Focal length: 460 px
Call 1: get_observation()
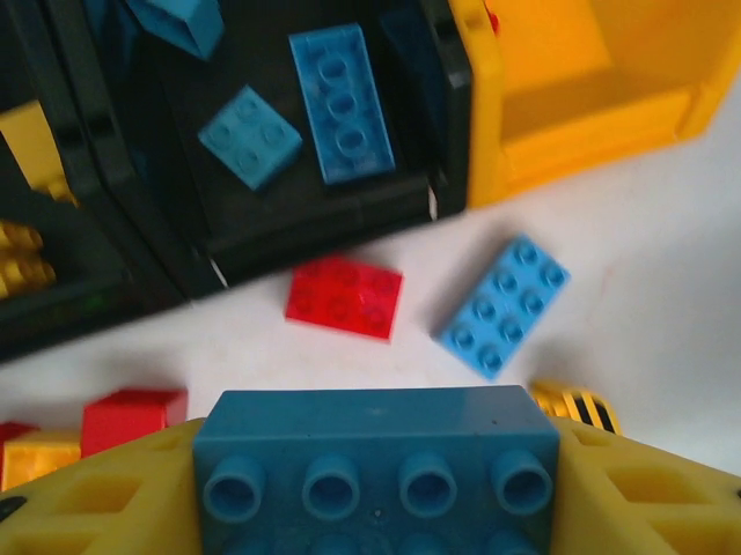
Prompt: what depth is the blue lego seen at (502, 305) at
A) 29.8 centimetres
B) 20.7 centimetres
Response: B

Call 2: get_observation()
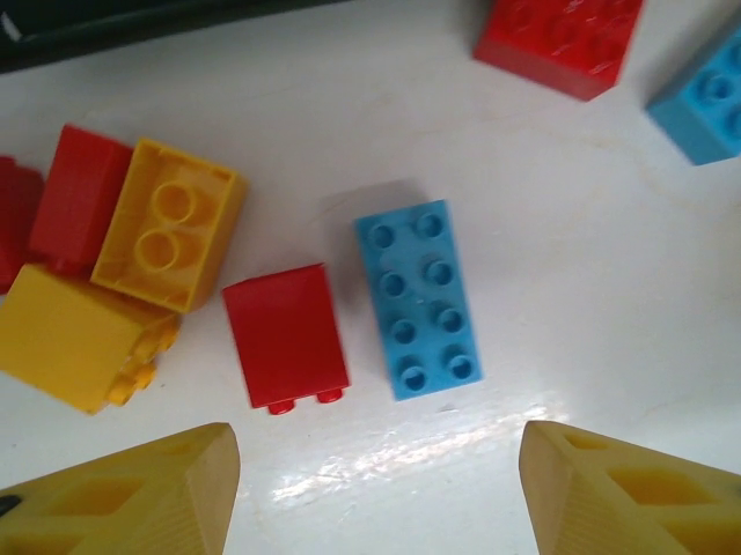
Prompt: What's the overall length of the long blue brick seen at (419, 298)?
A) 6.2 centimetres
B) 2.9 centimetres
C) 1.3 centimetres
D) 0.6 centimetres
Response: A

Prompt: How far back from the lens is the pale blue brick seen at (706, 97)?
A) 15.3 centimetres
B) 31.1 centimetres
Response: A

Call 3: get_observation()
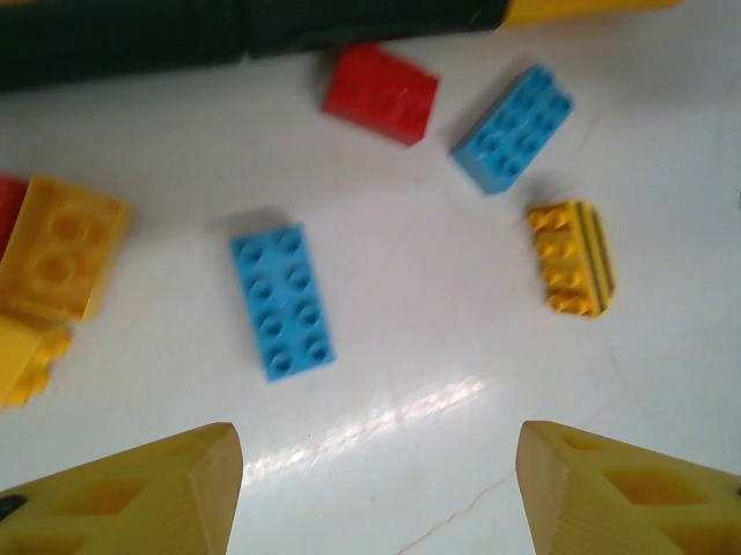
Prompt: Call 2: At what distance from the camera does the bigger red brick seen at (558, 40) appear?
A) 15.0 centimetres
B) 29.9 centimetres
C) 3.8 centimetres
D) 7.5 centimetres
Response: A

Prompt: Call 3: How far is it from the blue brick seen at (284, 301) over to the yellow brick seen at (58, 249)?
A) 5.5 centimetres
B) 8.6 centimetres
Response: B

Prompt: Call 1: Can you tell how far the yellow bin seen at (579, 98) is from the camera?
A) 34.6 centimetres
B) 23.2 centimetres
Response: B

